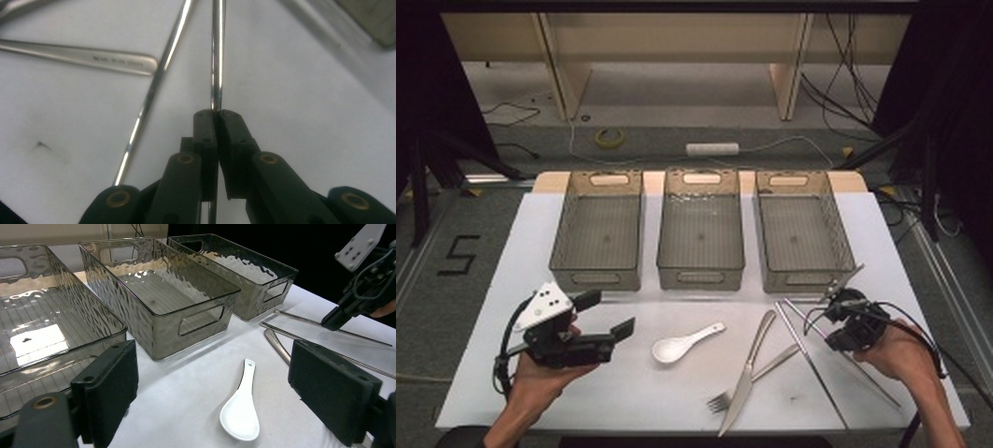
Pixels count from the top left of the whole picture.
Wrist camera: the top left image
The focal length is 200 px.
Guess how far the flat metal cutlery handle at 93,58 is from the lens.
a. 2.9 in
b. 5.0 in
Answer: b
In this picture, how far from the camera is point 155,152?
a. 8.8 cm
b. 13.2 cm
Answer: b
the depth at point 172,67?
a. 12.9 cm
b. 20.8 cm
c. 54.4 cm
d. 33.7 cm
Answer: a
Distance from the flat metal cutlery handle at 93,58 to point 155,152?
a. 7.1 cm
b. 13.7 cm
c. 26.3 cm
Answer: a
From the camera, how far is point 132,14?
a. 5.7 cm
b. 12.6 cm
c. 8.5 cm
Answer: b
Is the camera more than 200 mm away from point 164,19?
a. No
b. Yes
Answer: a
